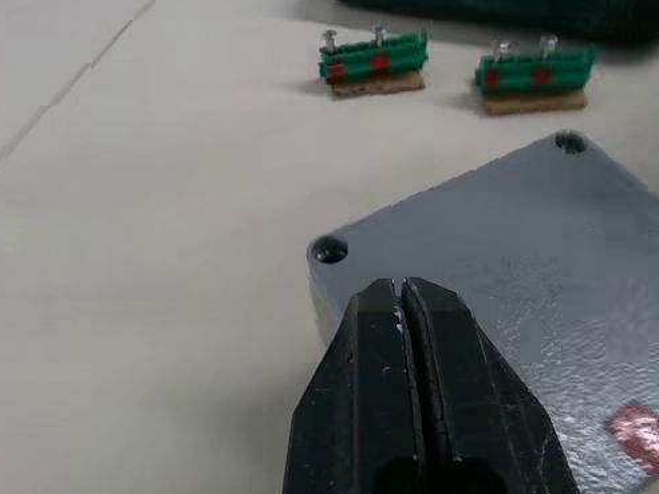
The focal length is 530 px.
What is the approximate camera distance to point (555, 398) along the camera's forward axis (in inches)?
3.88

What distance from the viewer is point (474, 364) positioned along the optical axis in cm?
6.7

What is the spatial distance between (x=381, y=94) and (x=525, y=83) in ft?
0.205

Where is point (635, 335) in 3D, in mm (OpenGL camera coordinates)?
(61, -18, -103)

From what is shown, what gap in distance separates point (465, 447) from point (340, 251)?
0.073 m

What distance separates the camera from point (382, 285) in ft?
0.315

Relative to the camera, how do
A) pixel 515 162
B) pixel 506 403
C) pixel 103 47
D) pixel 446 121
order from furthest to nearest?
pixel 103 47 → pixel 446 121 → pixel 515 162 → pixel 506 403

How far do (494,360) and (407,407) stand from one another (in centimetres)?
1.7

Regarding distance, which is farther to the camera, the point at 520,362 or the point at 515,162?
the point at 515,162

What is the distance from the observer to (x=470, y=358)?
2.68 inches

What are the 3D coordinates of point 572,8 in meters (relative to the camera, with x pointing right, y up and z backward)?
(0.110, 0.107, -0.233)

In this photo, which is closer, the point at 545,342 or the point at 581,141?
the point at 545,342

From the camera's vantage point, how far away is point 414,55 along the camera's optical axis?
0.770ft

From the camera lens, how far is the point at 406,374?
0.220 feet

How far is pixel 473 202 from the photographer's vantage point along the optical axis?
0.414 ft

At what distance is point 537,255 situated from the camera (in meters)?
0.115

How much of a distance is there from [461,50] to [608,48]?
0.072 m

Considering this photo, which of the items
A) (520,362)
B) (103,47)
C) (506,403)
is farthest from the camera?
(103,47)

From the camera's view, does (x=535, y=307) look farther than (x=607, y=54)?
No

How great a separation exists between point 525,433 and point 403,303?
38 millimetres

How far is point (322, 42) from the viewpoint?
0.873 feet

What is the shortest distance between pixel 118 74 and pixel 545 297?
23.3 centimetres

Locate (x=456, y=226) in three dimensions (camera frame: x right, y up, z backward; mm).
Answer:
(30, 5, -123)
